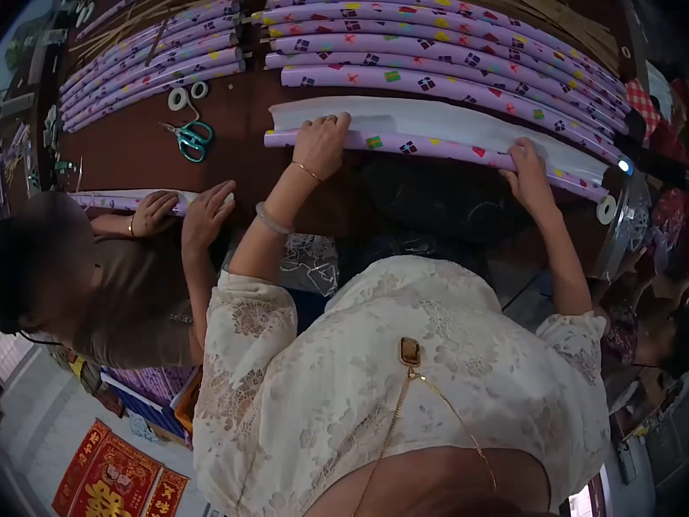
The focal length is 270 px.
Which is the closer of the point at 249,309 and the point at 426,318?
the point at 426,318

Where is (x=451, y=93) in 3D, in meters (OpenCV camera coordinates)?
(0.170, -0.262, 0.334)

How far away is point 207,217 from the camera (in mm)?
408

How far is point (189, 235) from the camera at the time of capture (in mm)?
418

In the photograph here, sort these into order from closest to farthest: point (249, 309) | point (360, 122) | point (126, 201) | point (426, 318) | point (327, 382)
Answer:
point (327, 382), point (426, 318), point (249, 309), point (360, 122), point (126, 201)

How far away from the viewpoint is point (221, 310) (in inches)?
11.40

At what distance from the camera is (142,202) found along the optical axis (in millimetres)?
475

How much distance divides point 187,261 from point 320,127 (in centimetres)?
33.2

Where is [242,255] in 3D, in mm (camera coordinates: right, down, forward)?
(-137, -5, 337)

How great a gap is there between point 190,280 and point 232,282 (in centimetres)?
18.1

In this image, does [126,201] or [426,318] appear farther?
[126,201]

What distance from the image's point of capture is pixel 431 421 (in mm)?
155

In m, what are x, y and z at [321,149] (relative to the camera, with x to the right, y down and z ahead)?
(-0.031, -0.152, 0.344)

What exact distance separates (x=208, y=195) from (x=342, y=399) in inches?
15.43

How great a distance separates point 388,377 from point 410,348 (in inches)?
1.40

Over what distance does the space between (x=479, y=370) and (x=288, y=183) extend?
0.31 metres

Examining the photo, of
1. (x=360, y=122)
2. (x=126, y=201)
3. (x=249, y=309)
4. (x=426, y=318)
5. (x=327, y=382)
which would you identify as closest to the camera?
(x=327, y=382)

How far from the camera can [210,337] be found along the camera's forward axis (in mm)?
263

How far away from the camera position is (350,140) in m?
0.38

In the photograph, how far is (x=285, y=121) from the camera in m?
0.41

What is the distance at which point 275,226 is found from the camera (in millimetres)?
344

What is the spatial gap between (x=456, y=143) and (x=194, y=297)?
0.54 m
